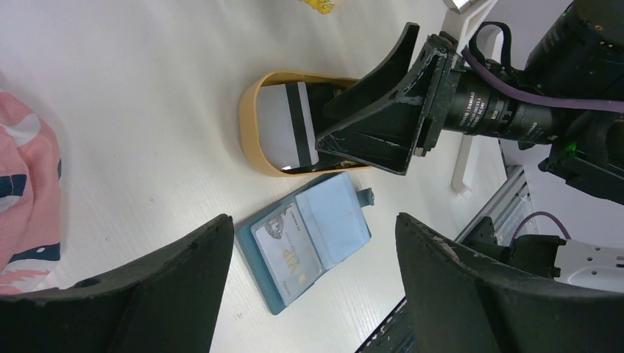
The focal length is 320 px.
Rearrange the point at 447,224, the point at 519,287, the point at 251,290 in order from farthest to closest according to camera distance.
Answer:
the point at 447,224, the point at 251,290, the point at 519,287

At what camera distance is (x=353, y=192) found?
0.379 metres

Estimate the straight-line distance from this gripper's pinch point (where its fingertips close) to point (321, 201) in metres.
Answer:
0.212

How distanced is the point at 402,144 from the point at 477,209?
0.411 m

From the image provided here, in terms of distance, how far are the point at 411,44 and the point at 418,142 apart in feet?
0.318

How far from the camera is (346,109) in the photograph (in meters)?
0.322

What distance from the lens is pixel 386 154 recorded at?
27.0 centimetres

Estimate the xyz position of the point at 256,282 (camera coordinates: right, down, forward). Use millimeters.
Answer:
(-61, 106, 321)

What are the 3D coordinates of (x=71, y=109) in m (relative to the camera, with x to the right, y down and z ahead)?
(-0.184, -0.051, 0.236)

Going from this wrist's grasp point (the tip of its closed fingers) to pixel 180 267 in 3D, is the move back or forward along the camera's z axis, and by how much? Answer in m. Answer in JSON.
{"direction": "back", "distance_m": 0.061}

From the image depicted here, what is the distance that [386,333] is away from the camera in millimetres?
435

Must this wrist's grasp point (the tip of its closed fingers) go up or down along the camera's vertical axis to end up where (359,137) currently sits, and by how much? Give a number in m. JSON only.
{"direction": "up", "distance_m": 0.052}

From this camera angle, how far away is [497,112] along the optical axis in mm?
249

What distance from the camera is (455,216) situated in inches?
21.61

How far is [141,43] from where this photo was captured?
0.265 m

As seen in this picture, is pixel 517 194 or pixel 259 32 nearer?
pixel 259 32

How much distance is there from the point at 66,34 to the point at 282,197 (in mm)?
225

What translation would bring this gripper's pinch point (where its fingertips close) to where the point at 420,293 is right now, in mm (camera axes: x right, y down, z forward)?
(37, 21, -41)

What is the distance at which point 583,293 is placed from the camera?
47 mm

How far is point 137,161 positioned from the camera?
261 mm

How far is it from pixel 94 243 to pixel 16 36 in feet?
0.509

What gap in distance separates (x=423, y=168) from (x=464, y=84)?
0.865ft

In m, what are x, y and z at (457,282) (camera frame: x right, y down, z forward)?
(0.036, 0.027, 0.080)

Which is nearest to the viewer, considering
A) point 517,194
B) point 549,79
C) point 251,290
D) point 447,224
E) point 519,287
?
point 519,287

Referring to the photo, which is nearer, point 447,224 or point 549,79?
point 549,79

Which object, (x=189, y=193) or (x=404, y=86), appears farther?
(x=189, y=193)

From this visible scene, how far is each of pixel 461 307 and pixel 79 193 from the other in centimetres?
26.7
